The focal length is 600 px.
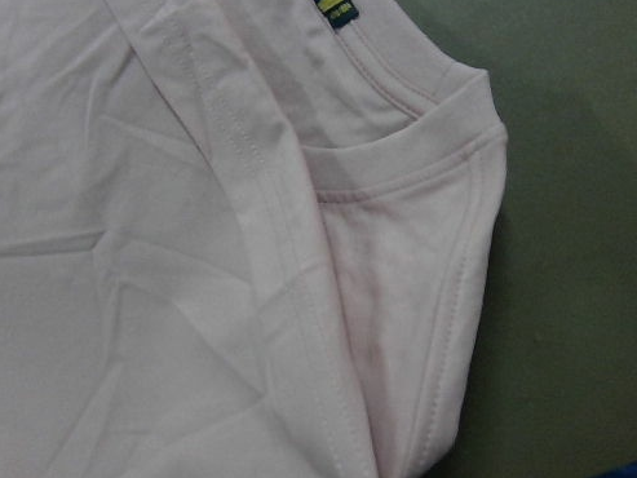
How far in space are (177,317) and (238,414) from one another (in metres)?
0.046

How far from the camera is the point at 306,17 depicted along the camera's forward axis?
0.221 meters

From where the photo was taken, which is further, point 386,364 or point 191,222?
point 191,222

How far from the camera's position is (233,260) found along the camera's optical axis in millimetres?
233

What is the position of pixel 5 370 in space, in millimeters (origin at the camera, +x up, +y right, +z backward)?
(-55, -132, -257)

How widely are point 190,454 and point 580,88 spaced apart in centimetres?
19.5

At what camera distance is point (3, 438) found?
25.6 cm

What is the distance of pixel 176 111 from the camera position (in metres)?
0.234

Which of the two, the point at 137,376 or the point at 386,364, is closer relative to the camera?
the point at 386,364

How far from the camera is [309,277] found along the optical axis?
0.213 meters

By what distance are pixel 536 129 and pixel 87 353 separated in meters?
0.198

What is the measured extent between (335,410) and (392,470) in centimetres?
2.7

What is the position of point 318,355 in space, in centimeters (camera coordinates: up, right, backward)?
(-3.9, 0.0, -20.3)

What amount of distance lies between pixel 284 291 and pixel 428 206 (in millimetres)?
61

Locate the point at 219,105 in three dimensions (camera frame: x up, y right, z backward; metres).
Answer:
(0.052, -0.038, -0.229)

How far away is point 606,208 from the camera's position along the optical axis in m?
0.210

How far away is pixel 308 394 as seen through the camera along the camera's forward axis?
0.203m

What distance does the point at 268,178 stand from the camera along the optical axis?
0.744 ft

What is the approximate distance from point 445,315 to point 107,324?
0.137 meters

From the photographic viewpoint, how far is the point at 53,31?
240 mm

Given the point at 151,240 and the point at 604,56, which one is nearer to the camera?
the point at 604,56
